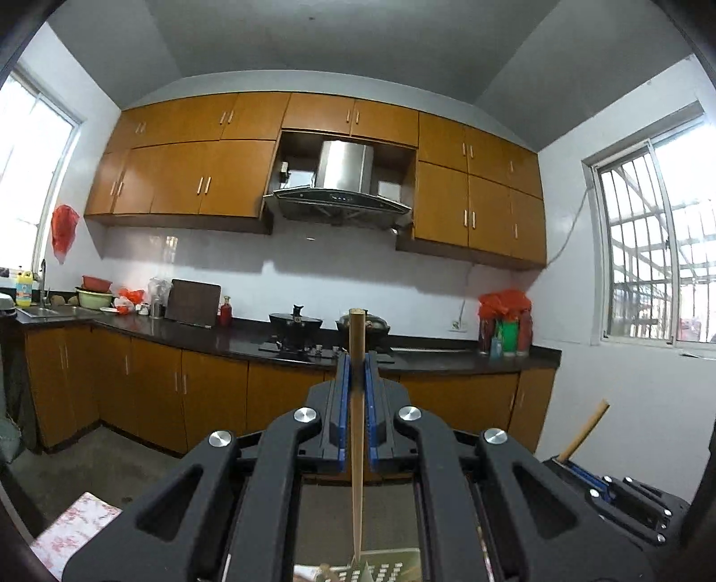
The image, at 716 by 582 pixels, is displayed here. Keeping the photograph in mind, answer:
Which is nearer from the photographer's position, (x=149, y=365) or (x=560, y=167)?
(x=149, y=365)

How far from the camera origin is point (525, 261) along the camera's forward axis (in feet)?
5.753

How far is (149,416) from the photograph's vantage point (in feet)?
3.784

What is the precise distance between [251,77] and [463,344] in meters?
2.658

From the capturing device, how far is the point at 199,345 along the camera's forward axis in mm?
1243

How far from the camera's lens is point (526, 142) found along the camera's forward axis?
5.919 feet

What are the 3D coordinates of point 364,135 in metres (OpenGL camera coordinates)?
(0.051, 1.010, -1.602)

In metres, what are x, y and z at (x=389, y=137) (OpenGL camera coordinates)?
(0.215, 1.018, -1.624)

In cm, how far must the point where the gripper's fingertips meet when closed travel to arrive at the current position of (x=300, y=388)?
127.3

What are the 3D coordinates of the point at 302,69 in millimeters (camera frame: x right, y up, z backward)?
(-415, 1677, -1569)

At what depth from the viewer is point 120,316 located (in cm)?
140.5

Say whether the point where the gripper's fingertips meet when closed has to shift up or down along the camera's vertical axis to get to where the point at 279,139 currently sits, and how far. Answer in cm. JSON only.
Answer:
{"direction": "up", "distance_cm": 100.3}

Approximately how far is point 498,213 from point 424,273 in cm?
70.8

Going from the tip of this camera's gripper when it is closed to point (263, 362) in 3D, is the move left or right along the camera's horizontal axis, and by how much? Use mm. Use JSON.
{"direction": "left", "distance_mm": 459}

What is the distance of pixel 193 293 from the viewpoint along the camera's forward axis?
5.665 ft

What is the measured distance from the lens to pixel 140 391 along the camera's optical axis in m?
1.153

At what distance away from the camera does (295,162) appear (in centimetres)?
189.8

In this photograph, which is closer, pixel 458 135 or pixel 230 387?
pixel 230 387

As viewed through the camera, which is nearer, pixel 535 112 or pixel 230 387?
pixel 230 387

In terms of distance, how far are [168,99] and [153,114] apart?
7.44 inches

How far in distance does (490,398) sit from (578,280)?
3.268 ft

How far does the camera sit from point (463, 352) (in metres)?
1.938

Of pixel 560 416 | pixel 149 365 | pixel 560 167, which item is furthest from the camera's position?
pixel 560 167

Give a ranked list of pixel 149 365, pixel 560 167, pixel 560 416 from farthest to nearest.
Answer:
pixel 560 167 → pixel 560 416 → pixel 149 365

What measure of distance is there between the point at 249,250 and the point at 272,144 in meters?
0.759

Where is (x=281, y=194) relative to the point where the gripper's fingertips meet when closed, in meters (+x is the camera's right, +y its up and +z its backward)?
(-0.423, 0.574, -1.320)

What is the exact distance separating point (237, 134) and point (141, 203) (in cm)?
81.5
